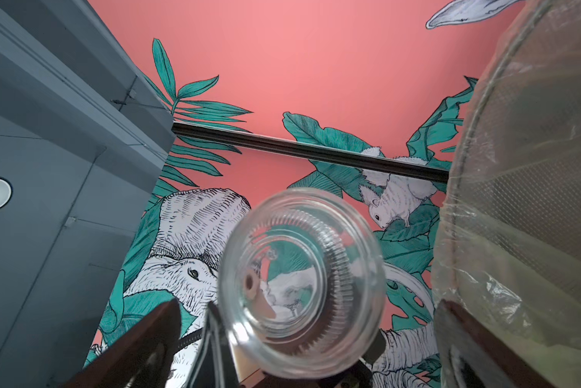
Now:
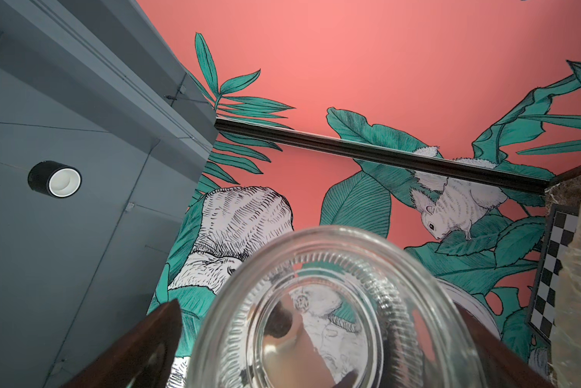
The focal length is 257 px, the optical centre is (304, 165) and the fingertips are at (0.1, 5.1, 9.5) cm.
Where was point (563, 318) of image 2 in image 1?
[437, 250]
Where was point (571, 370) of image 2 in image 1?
[439, 282]
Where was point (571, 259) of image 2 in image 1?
[443, 211]
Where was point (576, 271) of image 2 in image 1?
[446, 219]
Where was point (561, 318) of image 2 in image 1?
[437, 251]
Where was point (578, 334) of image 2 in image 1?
[444, 258]
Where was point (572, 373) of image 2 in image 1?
[440, 283]
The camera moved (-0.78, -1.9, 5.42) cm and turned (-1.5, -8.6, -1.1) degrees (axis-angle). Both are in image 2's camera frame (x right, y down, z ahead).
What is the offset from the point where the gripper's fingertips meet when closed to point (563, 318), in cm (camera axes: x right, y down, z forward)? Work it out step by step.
Same point in image 1: (437, 250)
Lens distortion: small
Corrected for the turn = (437, 250) rotated by (1.5, 8.6, 1.1) degrees = (487, 253)
Parallax in x = 487 - 563 = -76 px
Pixels from centre = 487 - 304 = 183 px
Depth = (focal length * move right - pixels from centre * move ahead) / parallax = (257 * (-0.78) - 183 * 5.42) / (-76) = (-200.46 - 991.86) / (-76) = -1192.32 / (-76) = 15.7 cm
Right of the camera ~ 15.9 cm
Down from the camera ~ 8.7 cm
Offset = (right, down, depth) - fingertips = (15.9, 8.7, 15.7) - (0.1, 5.1, 9.5) = (15.8, 3.6, 6.2) cm
Between the fingers? no
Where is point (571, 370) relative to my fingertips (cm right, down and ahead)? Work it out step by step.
Same point in image 1: (439, 282)
Lens distortion: small
Corrected for the turn = (439, 282) rotated by (1.5, 8.6, 1.1) degrees = (488, 288)
Parallax in x = 488 - 571 = -83 px
Pixels from centre = 488 - 304 = 184 px
Depth = (focal length * move right - pixels from centre * move ahead) / parallax = (257 * (-0.78) - 184 * 5.42) / (-83) = (-200.46 - 997.28) / (-83) = -1197.74 / (-83) = 14.4 cm
Right of the camera ~ 15.0 cm
Down from the camera ~ 10.7 cm
Offset = (right, down, depth) - fingertips = (15.0, 10.7, 14.4) - (0.1, 5.1, 9.5) = (14.9, 5.6, 4.9) cm
Between the fingers? no
